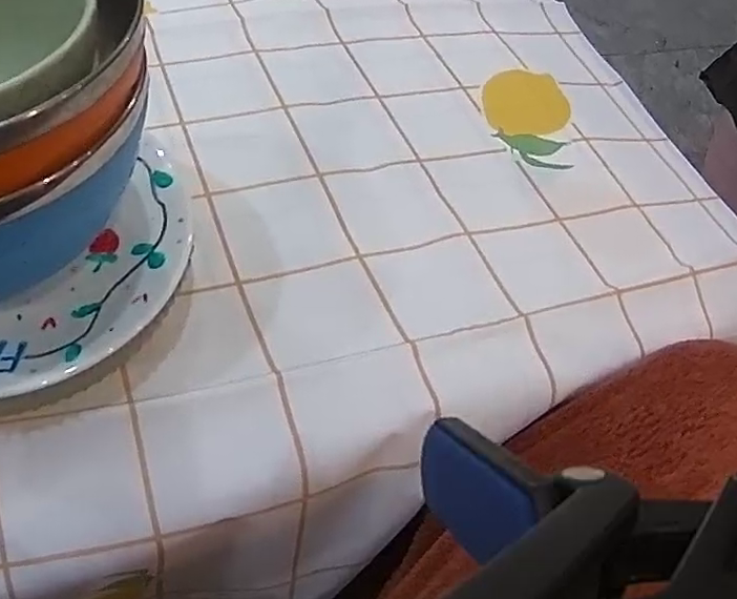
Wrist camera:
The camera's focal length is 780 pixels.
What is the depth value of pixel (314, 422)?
25.4 cm
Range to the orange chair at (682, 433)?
24.3 cm
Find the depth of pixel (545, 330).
29.6 cm
